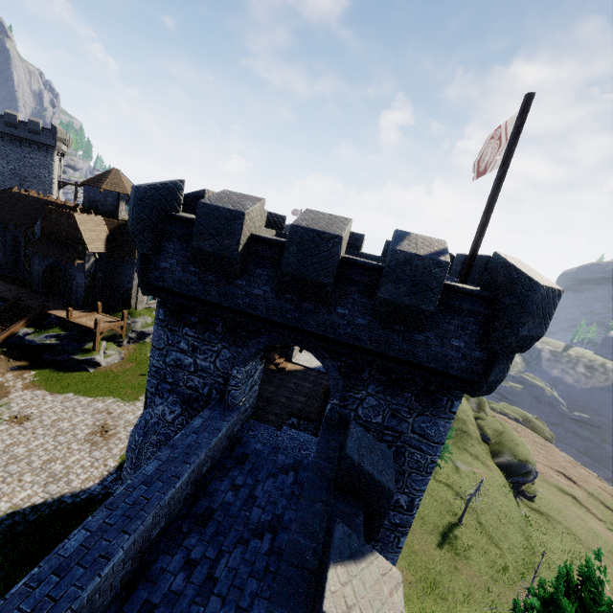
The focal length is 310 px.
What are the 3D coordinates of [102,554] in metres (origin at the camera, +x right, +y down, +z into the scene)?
(-3.43, 4.16, 5.15)

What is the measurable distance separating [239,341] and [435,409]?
604 centimetres

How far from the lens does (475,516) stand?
2658 cm

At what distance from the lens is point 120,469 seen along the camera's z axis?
19062 millimetres

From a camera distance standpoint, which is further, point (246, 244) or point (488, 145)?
point (488, 145)

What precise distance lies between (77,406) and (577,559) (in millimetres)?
44026

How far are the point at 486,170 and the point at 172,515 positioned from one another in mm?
12230

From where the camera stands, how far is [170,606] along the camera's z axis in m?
5.52

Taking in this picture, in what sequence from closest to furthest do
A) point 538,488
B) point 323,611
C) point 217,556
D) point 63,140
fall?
point 323,611, point 217,556, point 538,488, point 63,140

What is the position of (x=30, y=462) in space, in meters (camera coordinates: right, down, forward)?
(-16.16, 9.10, 17.92)

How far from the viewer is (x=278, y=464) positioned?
942 centimetres

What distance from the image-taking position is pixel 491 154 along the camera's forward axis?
8922 mm

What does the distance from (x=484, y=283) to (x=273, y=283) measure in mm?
5366

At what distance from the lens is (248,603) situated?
583cm

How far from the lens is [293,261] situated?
25.2 ft

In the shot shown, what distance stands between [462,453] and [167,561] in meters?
39.7

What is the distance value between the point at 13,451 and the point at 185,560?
19.5 metres

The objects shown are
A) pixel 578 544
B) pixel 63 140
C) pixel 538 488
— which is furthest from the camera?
pixel 63 140

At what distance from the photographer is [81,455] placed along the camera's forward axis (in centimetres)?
1919

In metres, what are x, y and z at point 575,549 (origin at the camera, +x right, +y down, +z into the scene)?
(26.12, 23.60, 29.80)

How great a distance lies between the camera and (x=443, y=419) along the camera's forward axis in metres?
8.59

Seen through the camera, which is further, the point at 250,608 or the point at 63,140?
the point at 63,140

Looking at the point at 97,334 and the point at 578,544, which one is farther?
the point at 578,544
